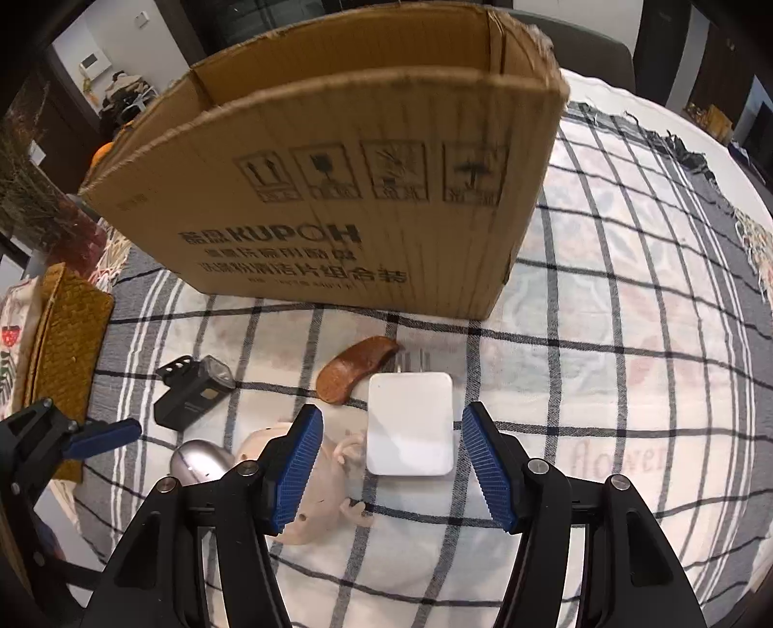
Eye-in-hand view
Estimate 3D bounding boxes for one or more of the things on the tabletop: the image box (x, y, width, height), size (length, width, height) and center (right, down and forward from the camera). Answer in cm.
- black bicycle light: [154, 355, 81, 77]; [7.5, 5.6, 2.7]; [-14.5, 4.6, 18.1] cm

